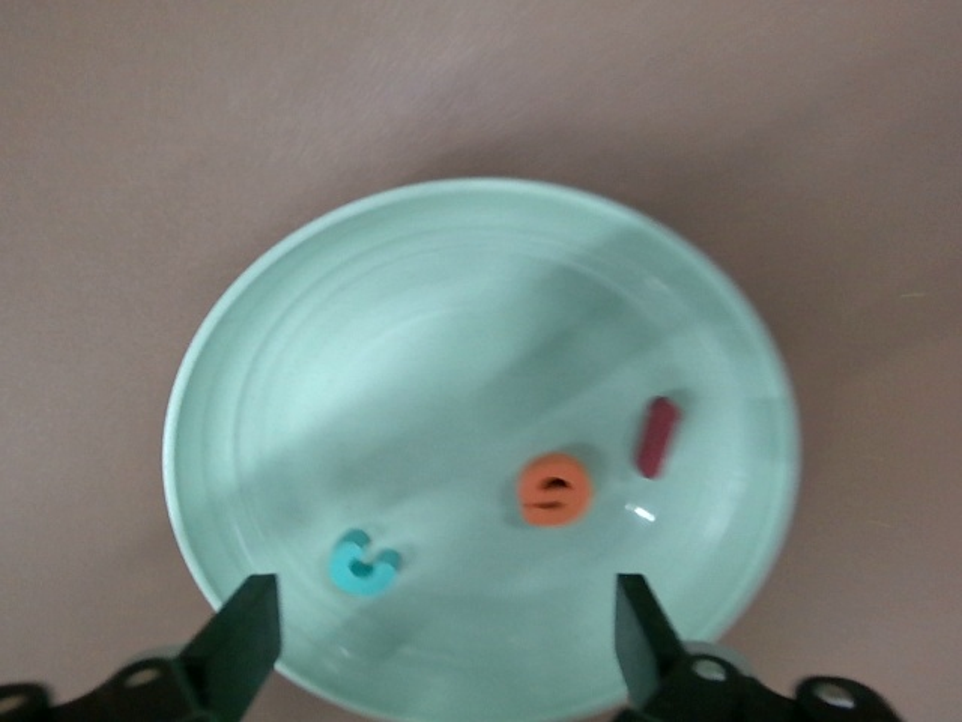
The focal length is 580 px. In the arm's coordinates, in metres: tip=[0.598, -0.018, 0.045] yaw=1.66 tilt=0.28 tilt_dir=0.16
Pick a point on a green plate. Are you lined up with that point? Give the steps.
Green plate: at (442, 334)
Where the gripper would land: (453, 498)
Gap right in the image ≈ -0.001 m
Gap up in the image ≈ 0.060 m
Image right, in the arm's axes = (cos(yaw), sin(yaw)) = (cos(1.66), sin(1.66)) = (-0.089, 0.996)
Image up, in the arm's axes = (-sin(yaw), cos(yaw)) = (-0.996, -0.089)
Move = gap right × image right + gap up × image up = -0.001 × (-0.089, 0.996) + 0.060 × (-0.996, -0.089) = (-0.060, -0.006) m
Target = tip + move = (0.598, -0.018) + (-0.060, -0.006) = (0.538, -0.024) m
Distance to move = √((-0.060)² + (-0.006)²) = 0.060 m
Lined up (within 0.02 m)? 0.060 ≥ 0.02, so no
